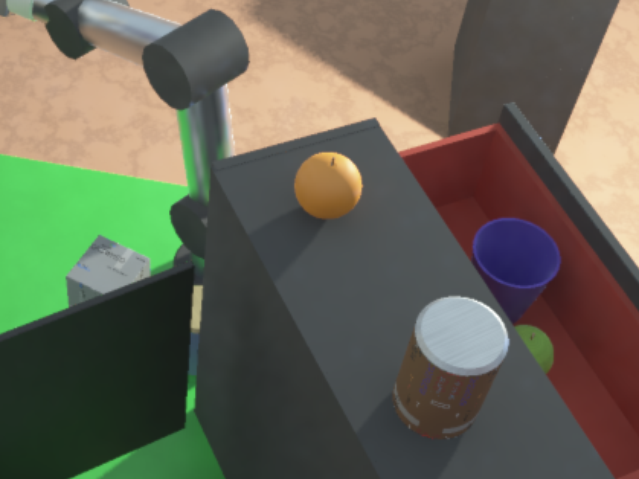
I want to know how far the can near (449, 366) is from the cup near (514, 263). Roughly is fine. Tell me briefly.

Close to 0.4 meters.

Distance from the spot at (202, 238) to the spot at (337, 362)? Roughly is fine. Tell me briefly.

Close to 0.5 meters.

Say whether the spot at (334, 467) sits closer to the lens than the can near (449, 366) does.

no

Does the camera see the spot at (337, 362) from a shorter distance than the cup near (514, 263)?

yes

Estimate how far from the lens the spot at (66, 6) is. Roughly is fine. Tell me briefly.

About 1.6 meters.

